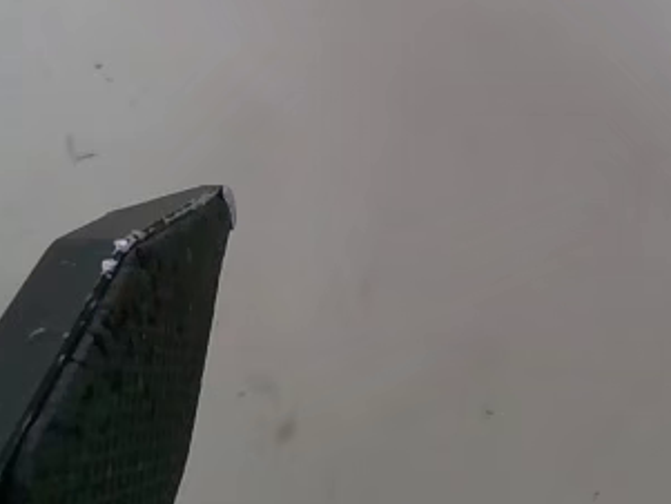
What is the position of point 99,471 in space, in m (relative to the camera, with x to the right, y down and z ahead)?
(-0.018, 0.017, 0.073)

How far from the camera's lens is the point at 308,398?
12.4 centimetres

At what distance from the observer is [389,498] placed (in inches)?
4.80

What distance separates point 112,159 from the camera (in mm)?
138

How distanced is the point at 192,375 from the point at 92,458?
2.3cm

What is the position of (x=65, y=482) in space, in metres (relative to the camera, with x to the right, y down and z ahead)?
(-0.019, 0.016, 0.068)

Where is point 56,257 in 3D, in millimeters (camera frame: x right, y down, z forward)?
(-23, 0, 78)

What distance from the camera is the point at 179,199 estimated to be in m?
0.10

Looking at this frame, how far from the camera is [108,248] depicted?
0.256 ft

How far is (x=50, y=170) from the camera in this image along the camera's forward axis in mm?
137

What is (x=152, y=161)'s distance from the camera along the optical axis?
13.8cm

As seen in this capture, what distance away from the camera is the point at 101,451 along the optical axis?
73 mm

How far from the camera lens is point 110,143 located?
0.14m
